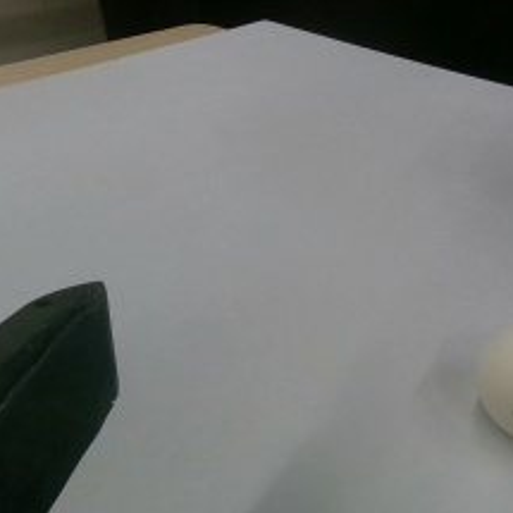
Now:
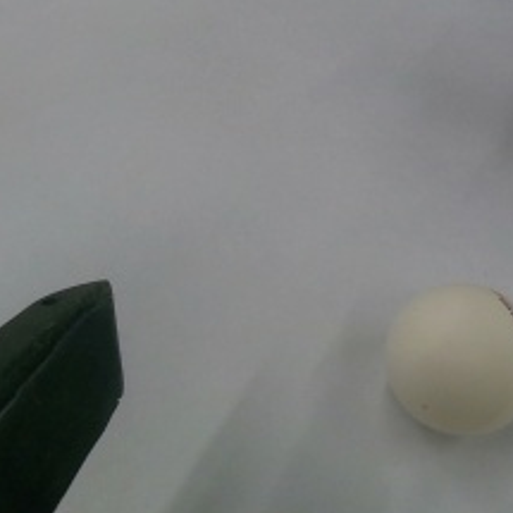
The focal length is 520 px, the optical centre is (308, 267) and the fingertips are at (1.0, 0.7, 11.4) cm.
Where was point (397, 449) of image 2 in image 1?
[486, 456]
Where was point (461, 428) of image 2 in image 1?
out of view
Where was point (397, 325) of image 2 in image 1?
[485, 353]
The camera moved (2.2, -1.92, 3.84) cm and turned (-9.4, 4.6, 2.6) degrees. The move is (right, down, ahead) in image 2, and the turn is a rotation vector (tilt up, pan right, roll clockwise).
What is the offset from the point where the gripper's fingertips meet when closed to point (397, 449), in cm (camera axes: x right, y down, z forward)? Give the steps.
Same point in image 1: (486, 456)
Lens distortion: small
Without the rotation = (486, 456) rotated by (9.4, -4.6, -2.6) degrees = (440, 354)
Parallax in y = 354 - 449 = -95 px
Pixels from centre = 354 - 267 = 87 px
Depth = (focal length × move down - pixels from centre × move ahead) / parallax = (520 × (-1.92) - 87 × 3.84) / (-95) = (-998.4 - 334.08) / (-95) = -1332.48 / (-95) = 14.0 cm
Right of the camera = (x - centre x) × depth / focal length = (397 - 308) × 14.0 / 520 = 2.4 cm
Down from the camera = (y - centre y) × depth / focal length = (449 - 267) × 14.0 / 520 = 4.9 cm
From the fingertips = (right, down, depth) - fingertips = (2.4, 4.9, 14.0) - (1.0, 0.7, 11.4) = (1.4, 4.2, 2.6) cm
Would the fingertips close on that exact spot? no
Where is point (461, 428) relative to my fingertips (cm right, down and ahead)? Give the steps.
Same point in image 1: out of view, so can't triangulate
Depth by eye ≈ 13.0 cm
Right of the camera = (x - centre x) × depth / focal length = (461 - 308) × 13.0 / 520 = 3.8 cm
Down from the camera = (y - centre y) × depth / focal length = (428 - 267) × 13.0 / 520 = 4.0 cm
From the fingertips = (right, down, depth) - fingertips = (3.8, 4.0, 13.0) - (1.0, 0.7, 11.4) = (2.8, 3.3, 1.6) cm
Would the fingertips close on that exact spot? no
